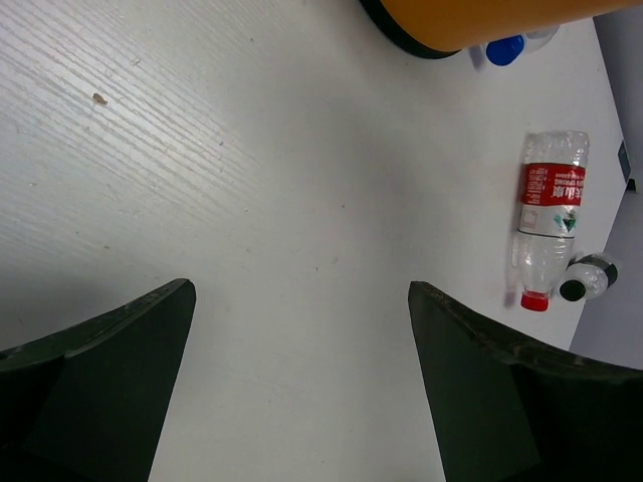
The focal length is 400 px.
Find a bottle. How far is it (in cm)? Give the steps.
Location: (555, 156)
Edges: (545, 310), (557, 132)
Size in the image = √((557 − 545)² + (310 − 132)²) = 178 px
Actual size ≈ 22.5 cm
Distance from the camera = focal length × actual size ÷ size in the image = 400 × 22.5 ÷ 178 = 50.6 cm
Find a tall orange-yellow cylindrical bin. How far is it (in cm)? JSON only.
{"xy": [432, 29], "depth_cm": 30.1}
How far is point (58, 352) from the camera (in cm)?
7.9
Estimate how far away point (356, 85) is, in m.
0.31
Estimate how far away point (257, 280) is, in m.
0.28
